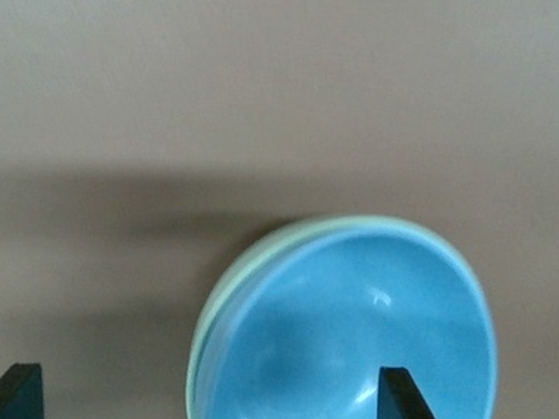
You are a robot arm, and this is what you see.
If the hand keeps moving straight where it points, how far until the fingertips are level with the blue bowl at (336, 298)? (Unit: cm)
9.0 cm
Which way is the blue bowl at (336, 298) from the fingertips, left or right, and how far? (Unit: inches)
Right 2.0 in
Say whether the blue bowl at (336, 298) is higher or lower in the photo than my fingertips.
Higher
